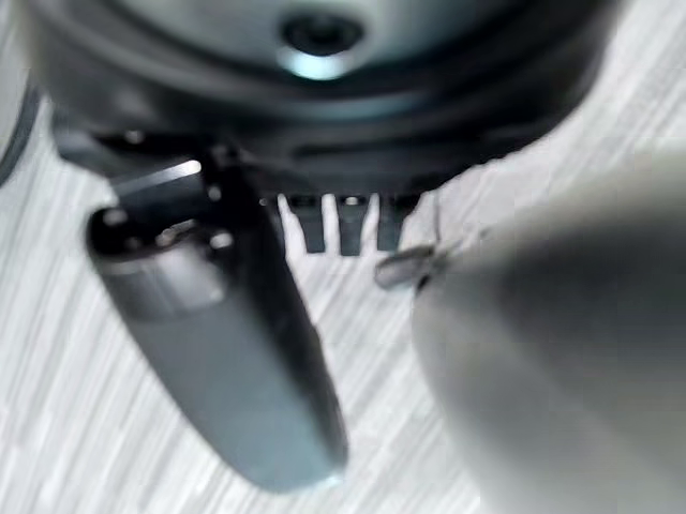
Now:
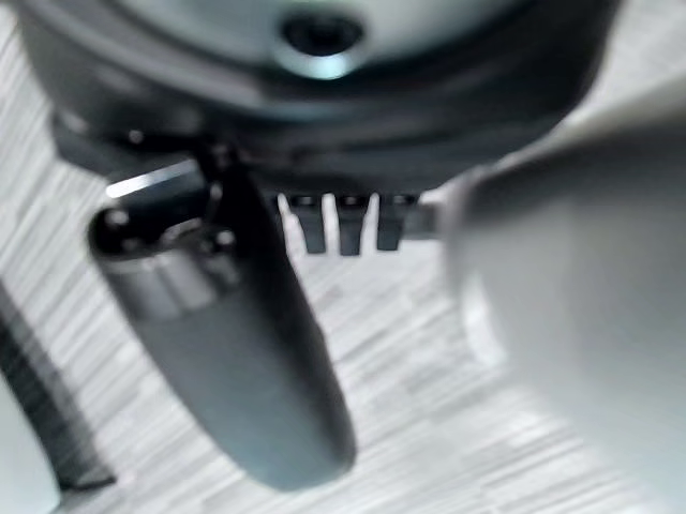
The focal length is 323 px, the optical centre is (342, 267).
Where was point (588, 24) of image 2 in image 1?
on the gripper
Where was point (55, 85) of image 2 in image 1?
on the gripper
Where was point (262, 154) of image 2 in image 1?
on the gripper
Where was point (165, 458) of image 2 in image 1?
out of view
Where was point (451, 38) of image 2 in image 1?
on the gripper
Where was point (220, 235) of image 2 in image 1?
on the gripper
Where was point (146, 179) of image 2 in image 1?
moved
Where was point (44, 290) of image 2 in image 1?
out of view
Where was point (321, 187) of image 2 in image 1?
on the gripper
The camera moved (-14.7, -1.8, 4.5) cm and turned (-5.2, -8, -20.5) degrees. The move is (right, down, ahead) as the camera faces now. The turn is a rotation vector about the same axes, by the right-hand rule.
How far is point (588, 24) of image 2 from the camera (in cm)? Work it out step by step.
Same point in image 1: it moves with the camera, so can't triangulate
Depth ~ 4.5 cm
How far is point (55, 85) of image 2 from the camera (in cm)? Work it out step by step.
Same point in image 1: it moves with the camera, so can't triangulate
Depth ~ 4.9 cm
